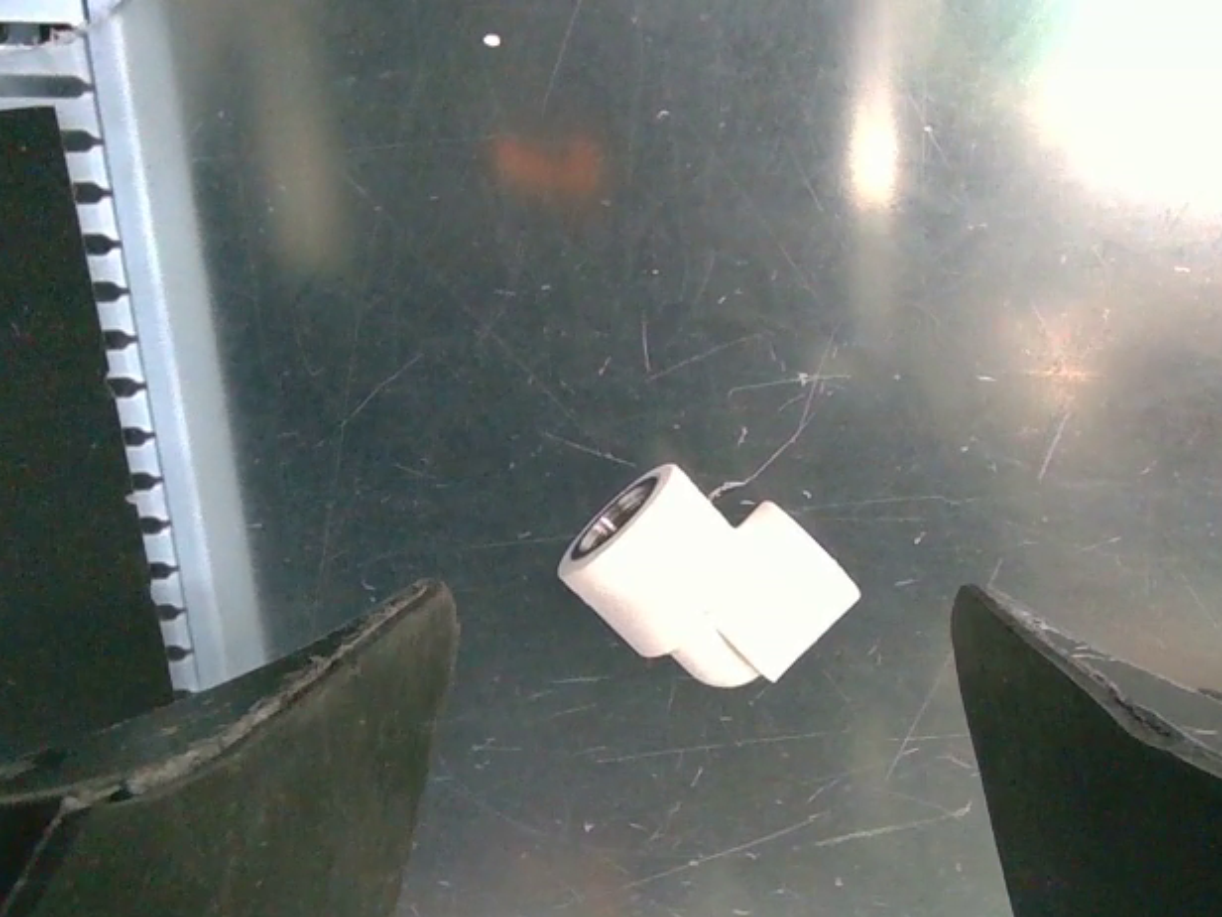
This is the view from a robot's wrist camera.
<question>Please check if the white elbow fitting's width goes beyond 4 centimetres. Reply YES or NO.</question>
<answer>YES</answer>
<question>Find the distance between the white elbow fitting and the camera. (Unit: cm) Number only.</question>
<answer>19.4</answer>
